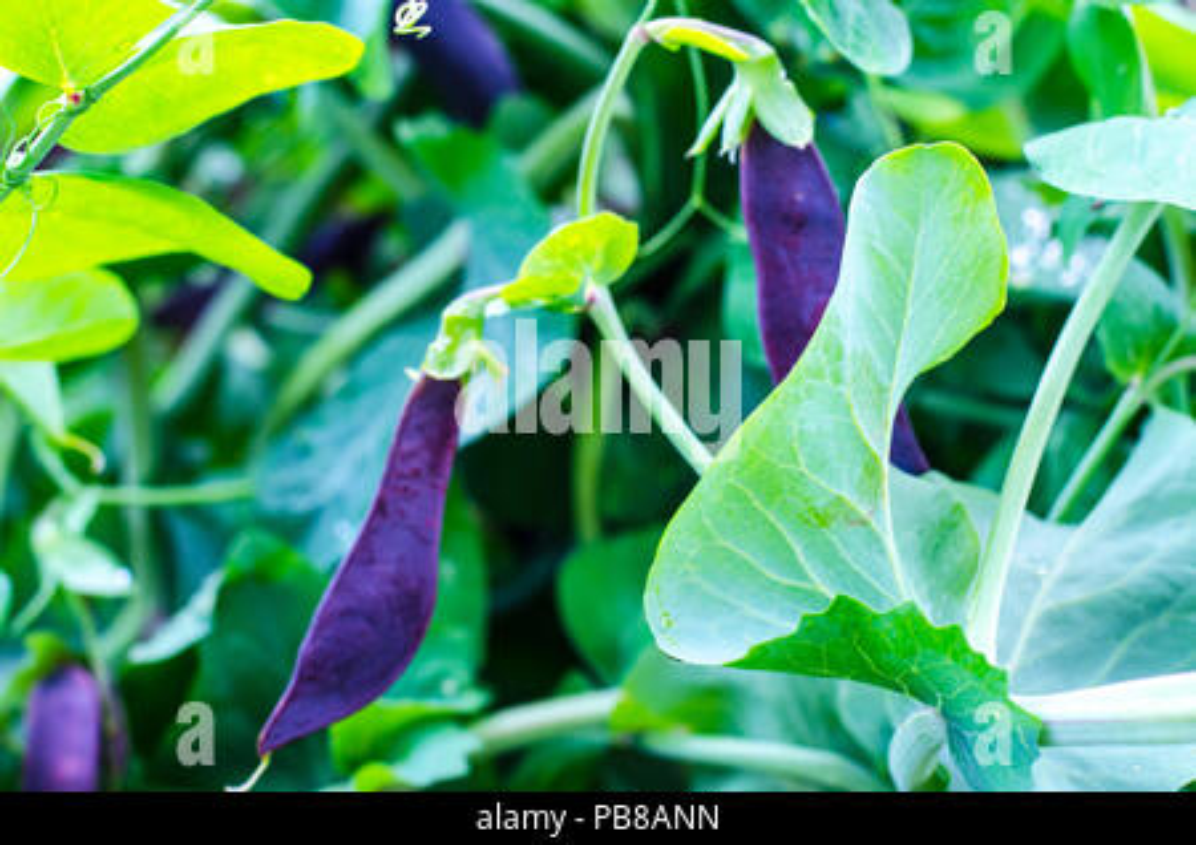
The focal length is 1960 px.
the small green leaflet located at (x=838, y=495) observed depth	30.3cm
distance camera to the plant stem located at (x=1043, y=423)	31.2cm
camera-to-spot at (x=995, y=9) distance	38.5cm
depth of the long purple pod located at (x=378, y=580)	32.3cm
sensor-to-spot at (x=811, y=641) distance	29.3cm
